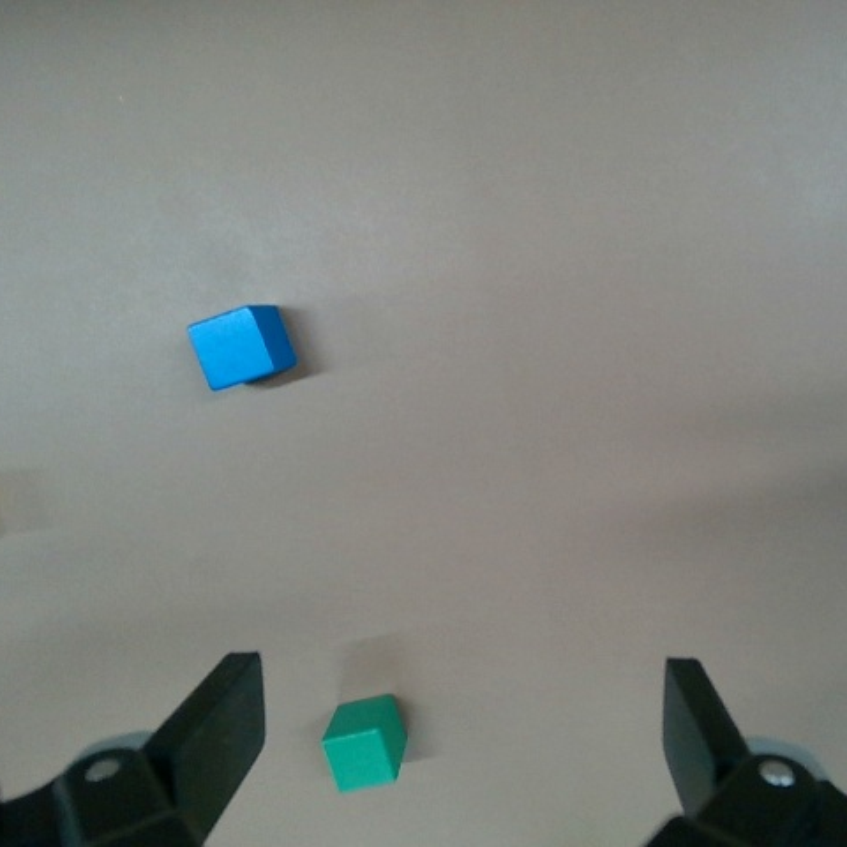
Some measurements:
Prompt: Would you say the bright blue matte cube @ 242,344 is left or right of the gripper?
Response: left

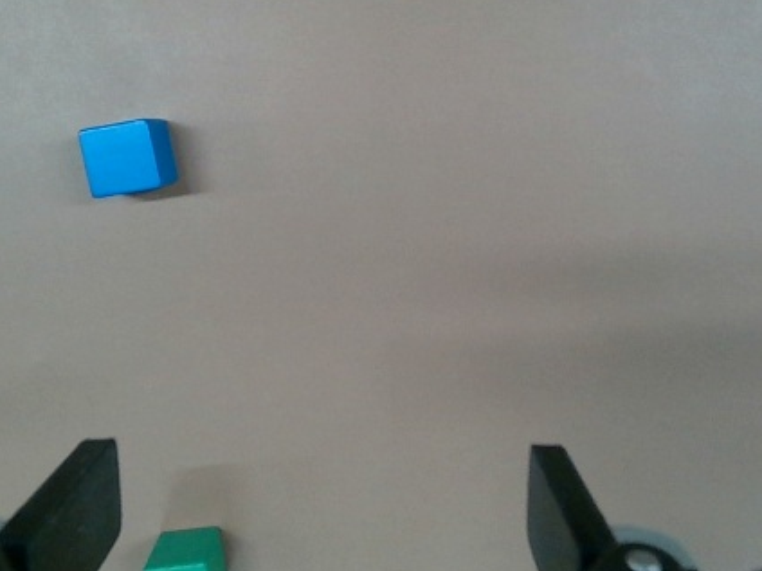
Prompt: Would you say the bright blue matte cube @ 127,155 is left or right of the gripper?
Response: left

